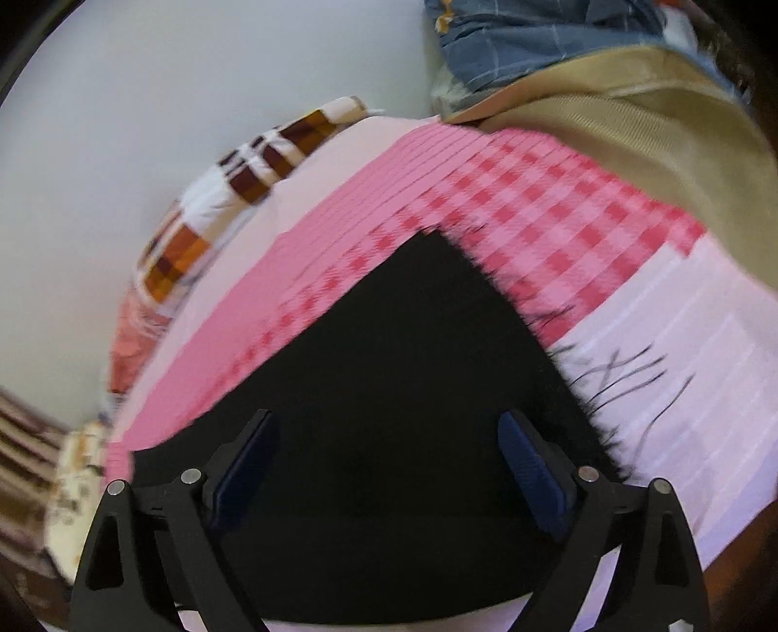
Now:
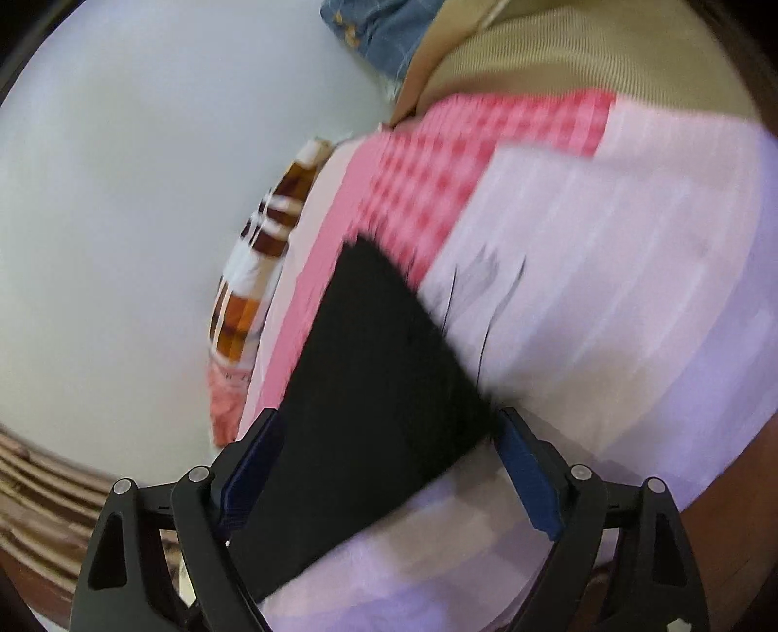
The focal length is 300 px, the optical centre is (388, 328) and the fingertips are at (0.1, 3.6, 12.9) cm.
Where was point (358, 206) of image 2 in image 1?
[421, 193]
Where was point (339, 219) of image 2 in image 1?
[377, 196]
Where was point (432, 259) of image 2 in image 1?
[575, 318]
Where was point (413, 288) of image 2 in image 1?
[542, 340]
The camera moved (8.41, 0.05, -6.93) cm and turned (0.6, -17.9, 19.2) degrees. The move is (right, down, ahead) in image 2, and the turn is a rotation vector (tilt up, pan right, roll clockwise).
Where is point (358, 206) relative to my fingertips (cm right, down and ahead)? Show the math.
In image 1: (421, 193)
Lens distortion: small
Corrected for the turn = (421, 193) rotated by (-0.6, 17.9, -19.2) degrees = (469, 169)
Disparity in x = 469 - 358 = 111 px
Pixels from centre = 469 - 388 = 81 px
Depth = (focal length * move right - pixels from centre * move ahead) / disparity = (300 * 8.41 - 81 * (-6.93)) / 111 = (2523 - (-561.33)) / 111 = 3084.33 / 111 = 27.8 cm
Right of the camera: about -2.9 cm
Down from the camera: about -12.0 cm
From the fingertips = (right, down, depth) - fingertips = (-2.9, -12.0, 27.8) - (0.1, 3.6, 12.9) = (-3.0, -15.6, 14.9) cm
Between the fingers? no
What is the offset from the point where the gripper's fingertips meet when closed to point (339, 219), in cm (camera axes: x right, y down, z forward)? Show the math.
In image 1: (377, 196)
Lens distortion: small
Corrected for the turn = (377, 196) rotated by (-0.6, 17.9, -19.2) degrees = (427, 193)
Disparity in x = 427 - 339 = 88 px
Pixels from centre = 427 - 388 = 39 px
Depth = (focal length * move right - pixels from centre * move ahead) / disparity = (300 * 8.41 - 39 * (-6.93)) / 88 = (2523 - (-270.27)) / 88 = 2793.27 / 88 = 31.7 cm
Right of the camera: about -5.4 cm
Down from the camera: about -12.1 cm
From the fingertips = (right, down, depth) - fingertips = (-5.4, -12.1, 31.7) - (0.1, 3.6, 12.9) = (-5.5, -15.7, 18.8) cm
Between the fingers? no
